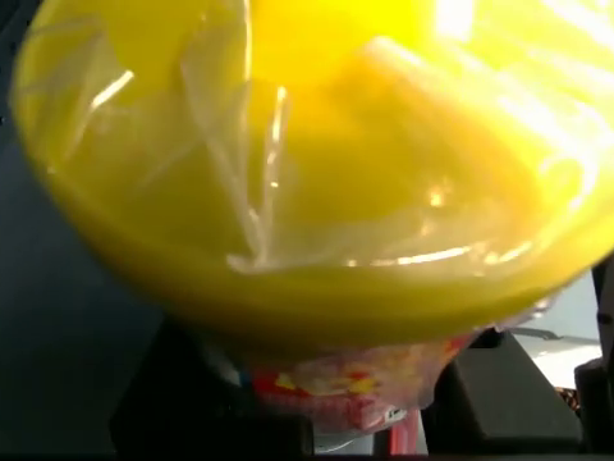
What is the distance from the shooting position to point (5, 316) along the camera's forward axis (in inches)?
9.26

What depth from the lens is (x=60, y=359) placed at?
223 millimetres

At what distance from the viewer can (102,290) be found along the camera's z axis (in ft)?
0.805

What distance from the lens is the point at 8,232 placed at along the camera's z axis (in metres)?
0.266

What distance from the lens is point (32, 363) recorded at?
221 mm

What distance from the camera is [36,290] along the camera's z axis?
0.244 meters

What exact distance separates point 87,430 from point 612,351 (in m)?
0.469

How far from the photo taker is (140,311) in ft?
0.787

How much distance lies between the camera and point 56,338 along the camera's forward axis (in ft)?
0.749

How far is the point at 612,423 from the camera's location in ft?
1.368

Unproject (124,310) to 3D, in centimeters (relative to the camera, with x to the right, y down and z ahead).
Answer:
(-10.7, 4.7, 23.9)

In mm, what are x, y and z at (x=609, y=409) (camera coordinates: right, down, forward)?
(298, 177, 424)

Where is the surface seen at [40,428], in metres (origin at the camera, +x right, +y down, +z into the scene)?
(-0.137, 0.101, 0.205)
